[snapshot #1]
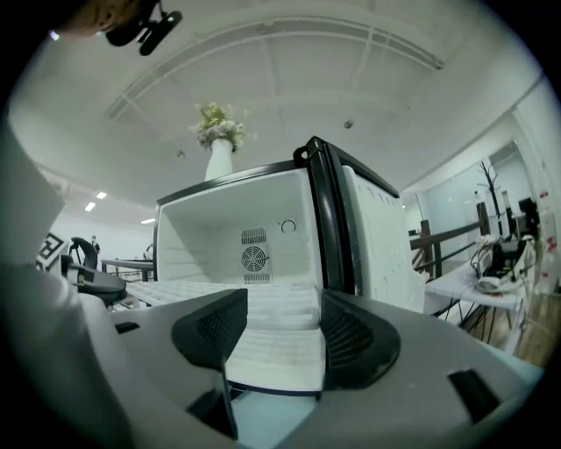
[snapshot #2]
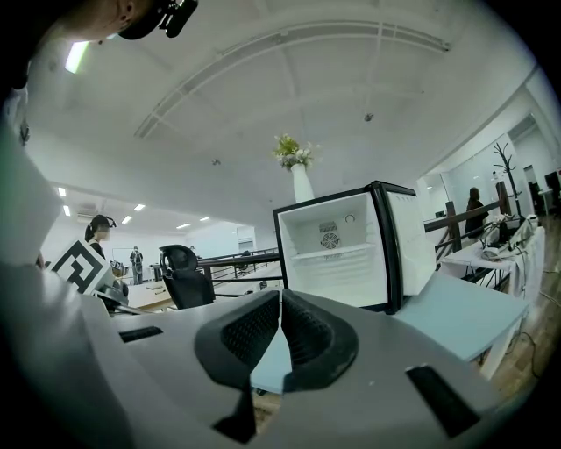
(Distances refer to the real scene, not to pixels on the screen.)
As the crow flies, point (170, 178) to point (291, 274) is 290.8cm.
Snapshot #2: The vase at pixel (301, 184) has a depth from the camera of 60.7cm.
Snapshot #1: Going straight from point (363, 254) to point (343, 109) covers 274.8cm.
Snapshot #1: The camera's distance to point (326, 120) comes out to 190.9cm.
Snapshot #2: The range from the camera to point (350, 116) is 188.6cm.
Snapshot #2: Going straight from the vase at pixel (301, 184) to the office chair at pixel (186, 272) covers 69.9cm.
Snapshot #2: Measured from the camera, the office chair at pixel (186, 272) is 53.6cm away.
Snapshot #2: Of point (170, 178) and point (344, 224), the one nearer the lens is point (344, 224).
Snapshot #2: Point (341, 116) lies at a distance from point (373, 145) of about 111.6cm.
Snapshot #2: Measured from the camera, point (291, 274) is 50.7cm away.
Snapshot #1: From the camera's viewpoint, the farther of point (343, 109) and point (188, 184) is point (188, 184).
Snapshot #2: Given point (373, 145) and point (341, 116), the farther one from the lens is point (373, 145).
